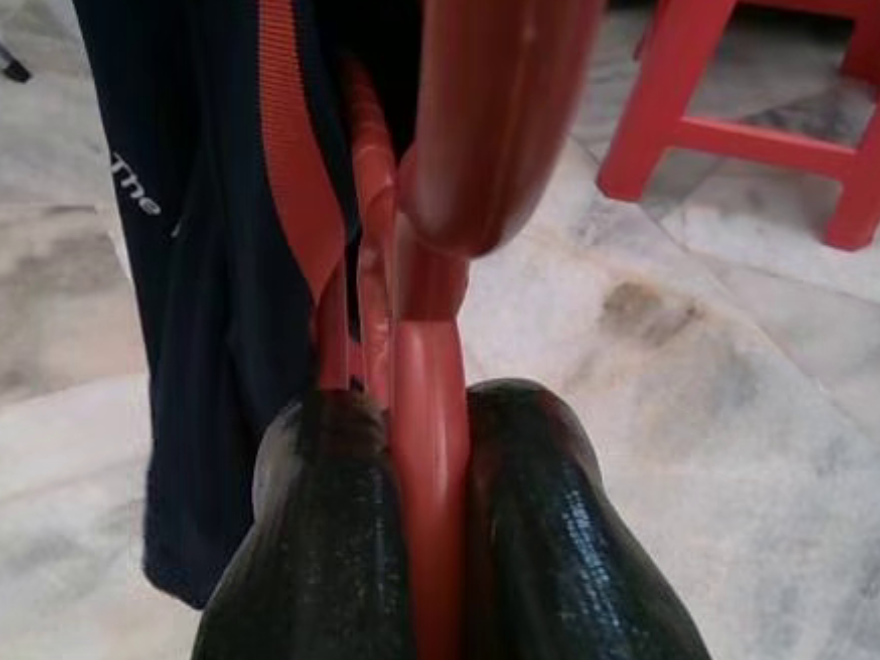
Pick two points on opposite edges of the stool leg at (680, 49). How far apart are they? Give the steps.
Real size ≈ 7.3 cm
Endpoints: (650, 36), (707, 62)
Apparent size = √((707 − 650)² + (62 − 36)²) = 63 px
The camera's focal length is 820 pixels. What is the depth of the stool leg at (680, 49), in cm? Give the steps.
Depth = focal length × real size / apparent size = 820 × 7.3 / 63 = 95.0 cm
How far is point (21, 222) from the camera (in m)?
1.131
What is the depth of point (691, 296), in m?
1.032
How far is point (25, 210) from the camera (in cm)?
114.3
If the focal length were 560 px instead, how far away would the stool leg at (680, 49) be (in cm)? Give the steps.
Depth = focal length × real size / apparent size = 560 × 7.3 / 63 = 64.9 cm
